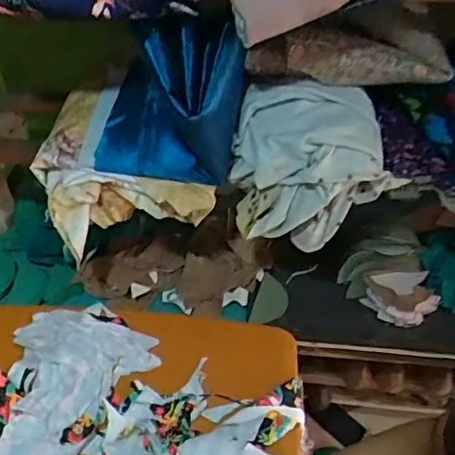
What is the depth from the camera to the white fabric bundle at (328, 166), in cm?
72.6
